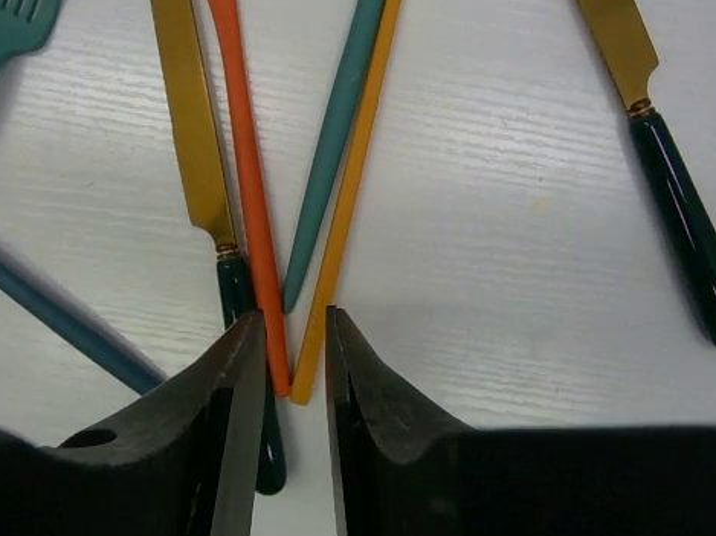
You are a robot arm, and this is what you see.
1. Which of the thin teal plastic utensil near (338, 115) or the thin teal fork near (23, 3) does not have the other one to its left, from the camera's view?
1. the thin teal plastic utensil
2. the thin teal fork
2
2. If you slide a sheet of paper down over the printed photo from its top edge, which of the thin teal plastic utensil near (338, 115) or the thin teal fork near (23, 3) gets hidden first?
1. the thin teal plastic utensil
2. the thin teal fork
2
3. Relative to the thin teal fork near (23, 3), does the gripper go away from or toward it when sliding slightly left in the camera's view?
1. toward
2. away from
1
